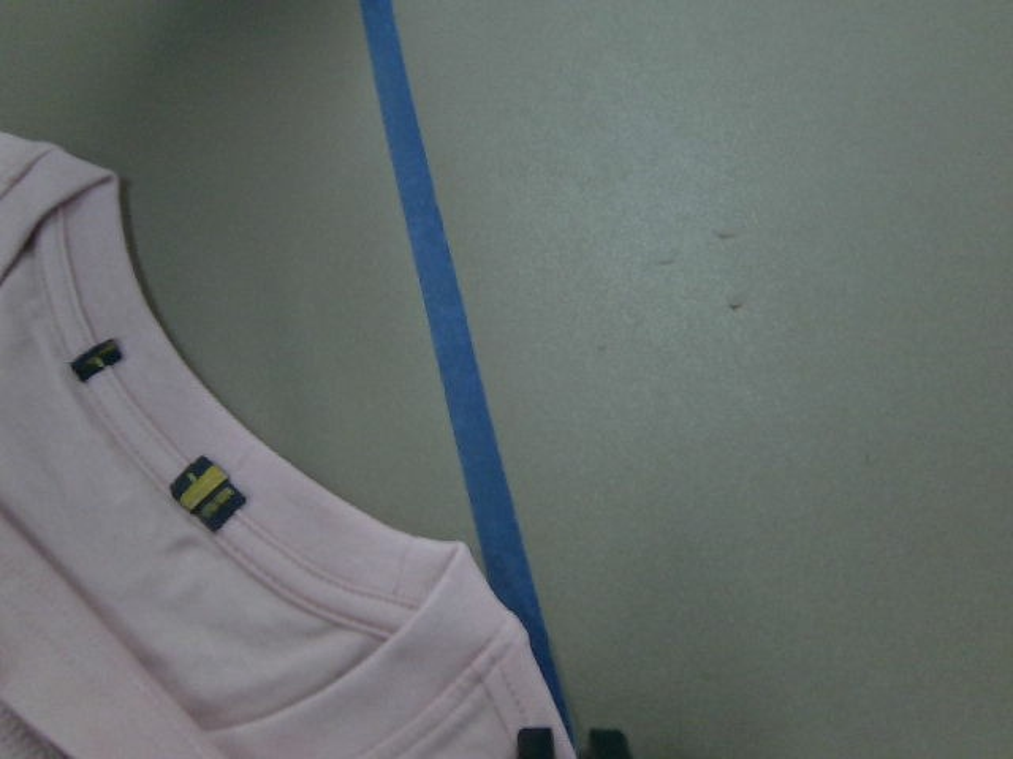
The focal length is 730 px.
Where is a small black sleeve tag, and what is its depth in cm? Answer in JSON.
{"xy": [100, 356], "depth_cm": 19.7}
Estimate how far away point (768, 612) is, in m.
0.165
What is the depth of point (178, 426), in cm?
18.9
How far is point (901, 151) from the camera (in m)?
0.207
